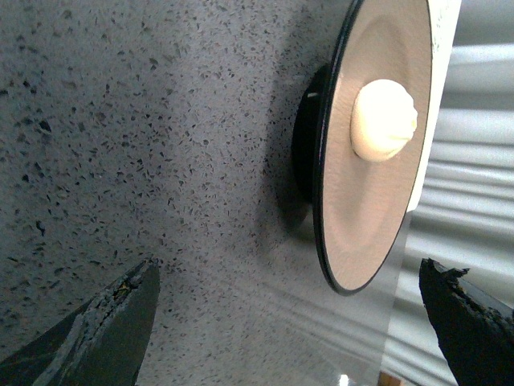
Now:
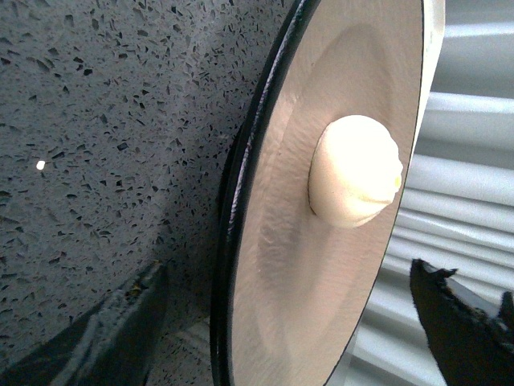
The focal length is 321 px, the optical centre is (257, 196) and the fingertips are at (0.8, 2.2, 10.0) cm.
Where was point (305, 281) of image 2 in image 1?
[354, 203]
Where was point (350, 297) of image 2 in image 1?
[387, 220]
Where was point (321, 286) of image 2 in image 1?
[364, 211]
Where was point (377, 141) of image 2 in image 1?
[396, 96]
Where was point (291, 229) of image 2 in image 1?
[340, 163]
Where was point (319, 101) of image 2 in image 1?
[353, 73]
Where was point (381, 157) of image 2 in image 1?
[399, 107]
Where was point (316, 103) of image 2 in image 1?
[352, 75]
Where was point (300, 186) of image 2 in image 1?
[345, 133]
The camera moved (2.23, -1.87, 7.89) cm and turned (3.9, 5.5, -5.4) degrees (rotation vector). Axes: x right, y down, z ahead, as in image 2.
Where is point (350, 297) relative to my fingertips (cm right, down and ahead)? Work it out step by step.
Same point in image 1: (387, 220)
Lens distortion: small
Corrected for the turn = (387, 220) rotated by (-3.9, -5.5, 5.4) degrees = (350, 251)
Parallax in y = 251 - 297 = -46 px
Pixels from centre = 251 - 196 = 55 px
Depth = (focal length * move down - pixels from centre * move ahead) / parallax = (321 * (-1.87) - 55 * 7.89) / (-46) = (-600.27 - 433.95) / (-46) = -1034.22 / (-46) = 22.5 cm
Right of the camera = (x - centre x) * depth / focal length = (350 - 257) * 22.5 / 321 = 6.5 cm
Down from the camera = (y - centre y) * depth / focal length = (297 - 196) * 22.5 / 321 = 7.1 cm
From the fingertips = (right, down, depth) - fingertips = (6.5, 7.1, 22.5) - (0.8, 2.2, 10.0) = (5.7, 4.9, 12.5) cm
Between the fingers? no
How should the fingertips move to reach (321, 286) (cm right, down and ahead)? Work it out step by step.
Same point in image 1: (364, 211)
Lens distortion: small
Corrected for the turn = (364, 211) rotated by (-3.9, -5.5, 5.4) degrees = (328, 241)
Parallax in y = 241 - 286 = -45 px
Pixels from centre = 241 - 196 = 45 px
Depth = (focal length * move down - pixels from centre * move ahead) / parallax = (321 * (-1.87) - 45 * 7.89) / (-45) = (-600.27 - 355.05) / (-45) = -955.32 / (-45) = 21.2 cm
Right of the camera = (x - centre x) * depth / focal length = (321 - 257) * 21.2 / 321 = 4.2 cm
Down from the camera = (y - centre y) * depth / focal length = (286 - 196) * 21.2 / 321 = 5.9 cm
From the fingertips = (right, down, depth) - fingertips = (4.2, 5.9, 21.2) - (0.8, 2.2, 10.0) = (3.4, 3.7, 11.2) cm
Between the fingers? no
